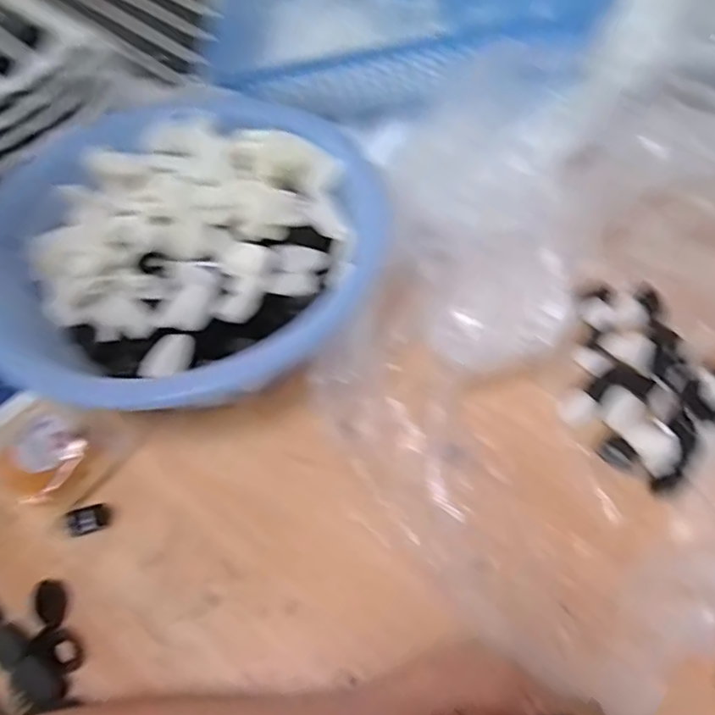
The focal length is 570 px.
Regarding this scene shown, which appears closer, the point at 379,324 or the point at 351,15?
the point at 379,324

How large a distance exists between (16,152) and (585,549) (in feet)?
2.229

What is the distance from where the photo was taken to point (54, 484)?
458 millimetres

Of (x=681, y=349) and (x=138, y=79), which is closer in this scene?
(x=681, y=349)

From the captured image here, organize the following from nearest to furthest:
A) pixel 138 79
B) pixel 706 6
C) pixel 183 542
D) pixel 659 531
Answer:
pixel 659 531, pixel 183 542, pixel 706 6, pixel 138 79

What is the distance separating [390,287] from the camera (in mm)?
476

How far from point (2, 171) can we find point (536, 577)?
661 millimetres

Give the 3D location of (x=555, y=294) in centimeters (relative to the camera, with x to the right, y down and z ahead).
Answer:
(15.6, -4.9, 43.6)

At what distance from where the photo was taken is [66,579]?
445mm

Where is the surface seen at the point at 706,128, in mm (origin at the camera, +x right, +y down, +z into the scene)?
(287, -188, 451)

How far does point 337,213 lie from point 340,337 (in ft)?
0.430

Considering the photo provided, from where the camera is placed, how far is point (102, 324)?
1.762 feet

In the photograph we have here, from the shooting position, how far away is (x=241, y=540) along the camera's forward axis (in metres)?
0.448

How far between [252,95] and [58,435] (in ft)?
1.225

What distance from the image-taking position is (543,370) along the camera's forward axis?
0.472 meters

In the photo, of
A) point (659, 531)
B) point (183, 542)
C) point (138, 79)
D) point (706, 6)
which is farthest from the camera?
point (138, 79)

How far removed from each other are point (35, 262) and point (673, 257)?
22.40 inches

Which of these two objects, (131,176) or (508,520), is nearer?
(508,520)

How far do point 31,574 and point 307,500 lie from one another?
21.6 centimetres

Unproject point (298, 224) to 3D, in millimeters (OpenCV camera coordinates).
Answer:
(-54, -124, 542)

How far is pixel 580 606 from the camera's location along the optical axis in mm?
381

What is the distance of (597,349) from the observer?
1.632 ft

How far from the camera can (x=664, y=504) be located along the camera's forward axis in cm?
41.7
